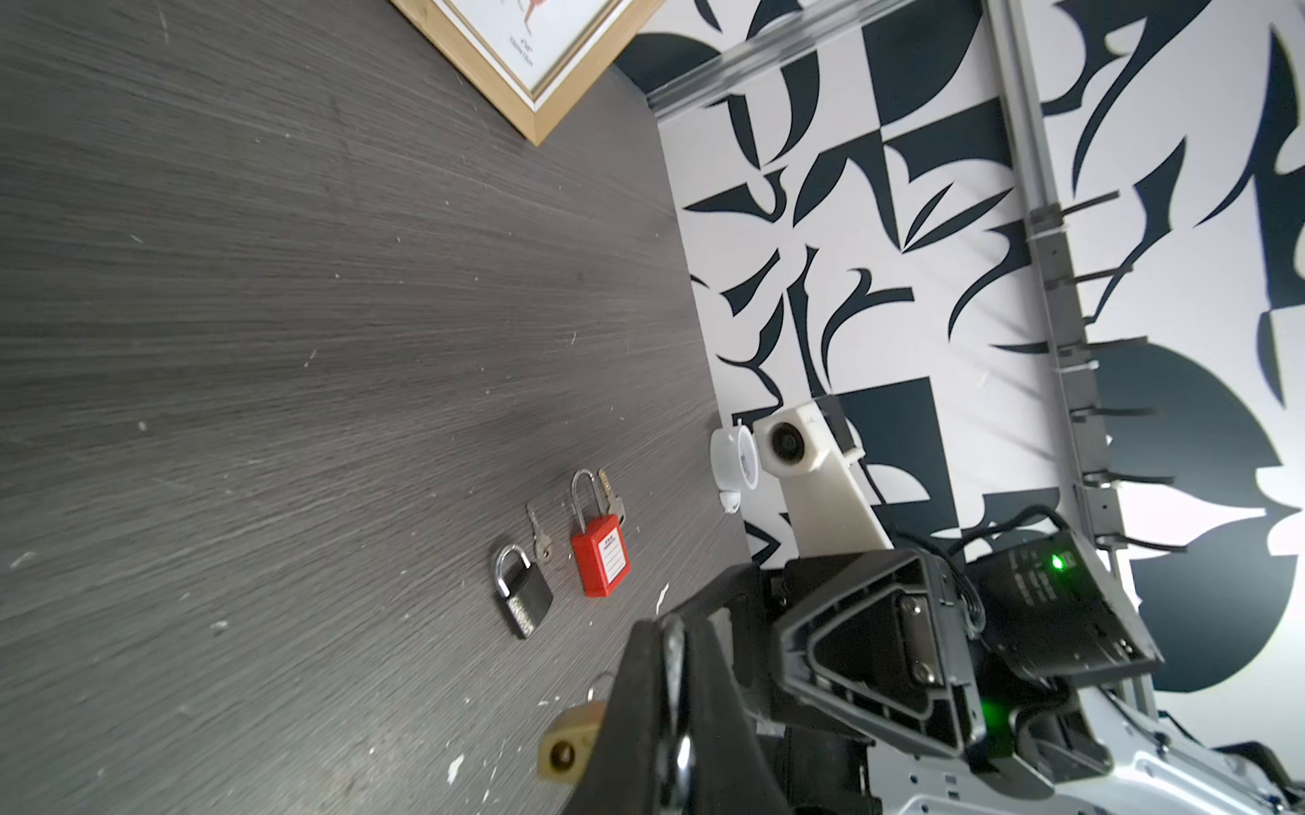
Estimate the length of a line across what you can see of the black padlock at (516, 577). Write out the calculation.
Actual span: about 4.8 cm
Edge pixels: (503, 549), (539, 624)
Apparent span = sqrt((539 - 503)^2 + (624 - 549)^2) = 83 px
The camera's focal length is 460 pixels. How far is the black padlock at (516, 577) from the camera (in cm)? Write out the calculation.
Distance = focal length * actual span / apparent span = 460 * 4.8 / 83 = 26.6 cm
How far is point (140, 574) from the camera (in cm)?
14.9
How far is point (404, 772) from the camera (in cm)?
20.9
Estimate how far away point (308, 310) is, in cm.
20.9
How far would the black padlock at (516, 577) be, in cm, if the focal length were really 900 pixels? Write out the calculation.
Distance = focal length * actual span / apparent span = 900 * 4.8 / 83 = 52.0 cm
